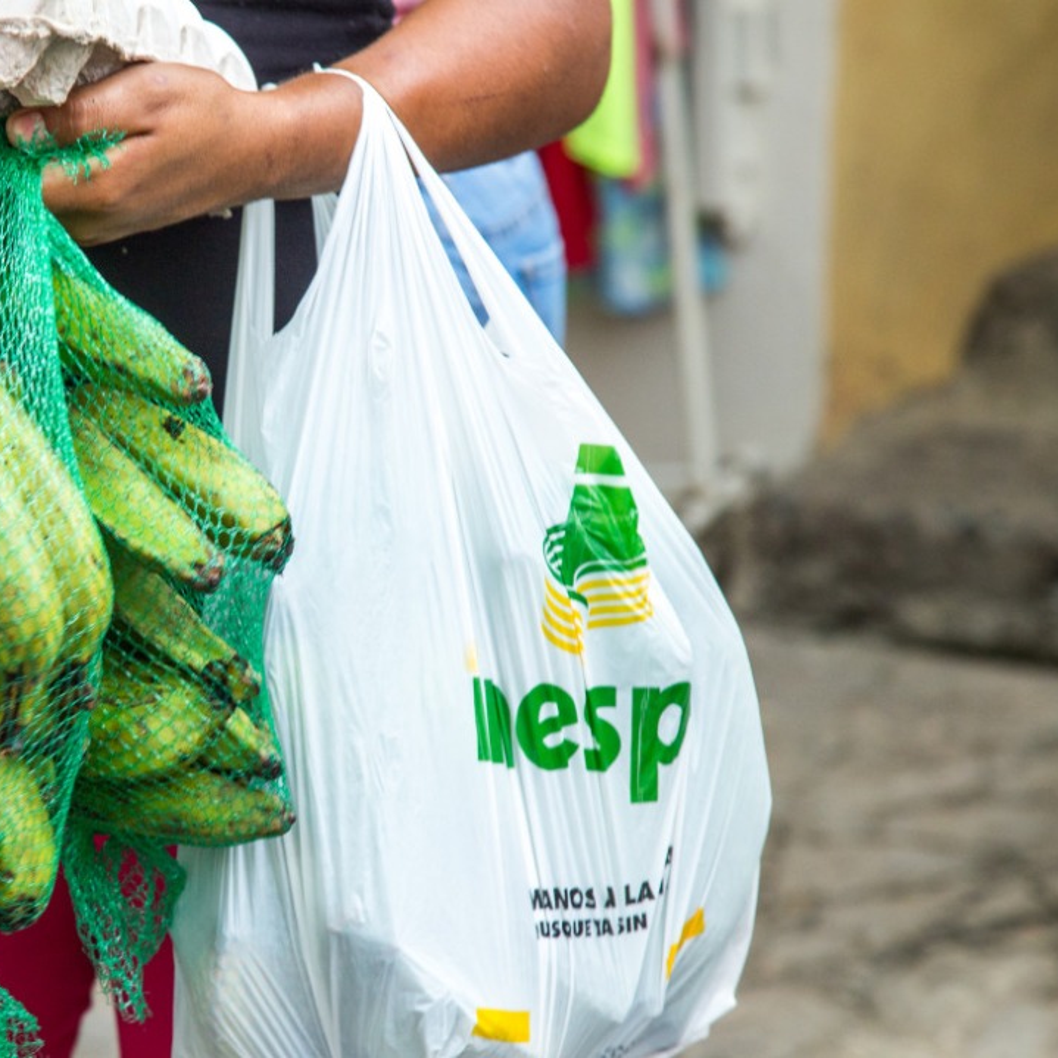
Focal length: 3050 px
closer: the green mesh net bag located at [0, 599] or the plastic bag handle located at [458, 227]: the green mesh net bag
